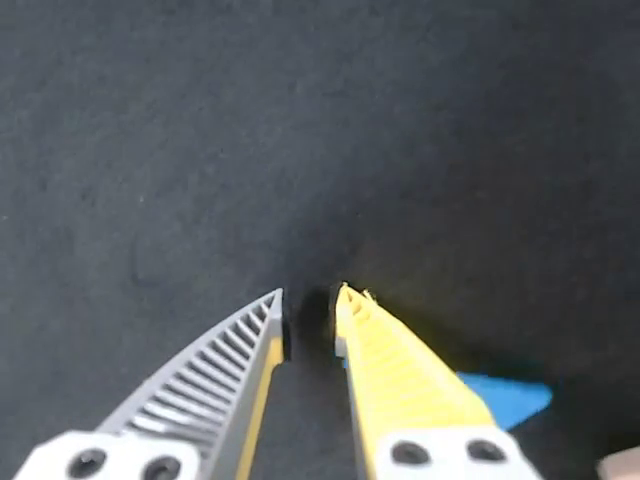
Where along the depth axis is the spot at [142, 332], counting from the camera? 13.2 cm.
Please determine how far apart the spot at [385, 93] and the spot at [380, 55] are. 0.9 cm.
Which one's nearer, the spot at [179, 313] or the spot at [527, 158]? The spot at [527, 158].
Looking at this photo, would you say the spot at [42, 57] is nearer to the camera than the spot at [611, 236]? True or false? False.
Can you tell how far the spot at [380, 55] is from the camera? 11.1 cm.
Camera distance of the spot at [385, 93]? 11.1 cm.
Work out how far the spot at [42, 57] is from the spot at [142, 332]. 8.9 cm.
